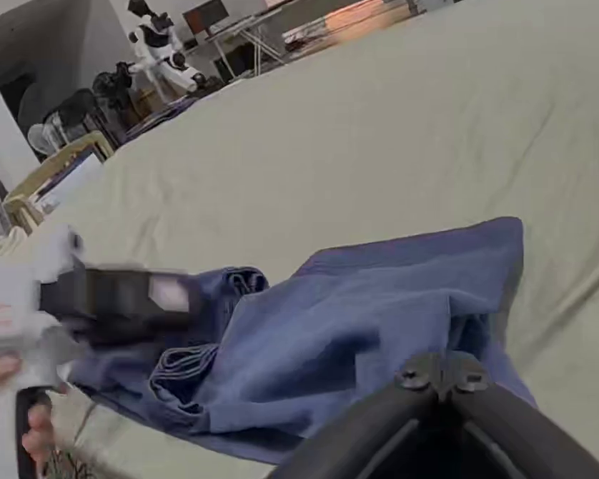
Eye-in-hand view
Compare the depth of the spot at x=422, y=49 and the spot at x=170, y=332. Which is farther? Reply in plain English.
Of the spot at x=422, y=49 and the spot at x=170, y=332, the camera is farther from the spot at x=422, y=49.
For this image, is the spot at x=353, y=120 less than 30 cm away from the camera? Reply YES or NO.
NO.
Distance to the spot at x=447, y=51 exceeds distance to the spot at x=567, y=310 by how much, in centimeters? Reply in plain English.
How much farther the spot at x=447, y=51 is than the spot at x=567, y=310 from the camera: 41.9 cm.
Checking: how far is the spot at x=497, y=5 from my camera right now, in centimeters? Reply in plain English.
The depth of the spot at x=497, y=5 is 70.4 cm.
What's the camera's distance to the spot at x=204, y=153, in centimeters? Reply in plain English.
The camera's distance to the spot at x=204, y=153 comes out to 79.1 cm.
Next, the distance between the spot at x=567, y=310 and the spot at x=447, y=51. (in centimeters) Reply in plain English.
The straight-line distance between the spot at x=567, y=310 and the spot at x=447, y=51 is 56.1 cm.
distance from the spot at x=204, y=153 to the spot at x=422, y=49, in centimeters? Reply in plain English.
The direct distance between the spot at x=204, y=153 and the spot at x=422, y=49 works out to 46.6 cm.
